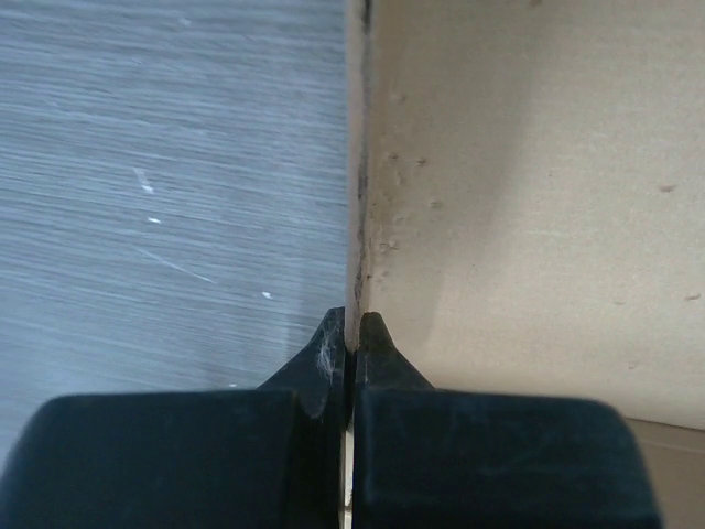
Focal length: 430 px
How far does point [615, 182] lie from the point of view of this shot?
13.1 centimetres
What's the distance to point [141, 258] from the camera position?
19.2 centimetres
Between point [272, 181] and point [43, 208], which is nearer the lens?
Point [272, 181]
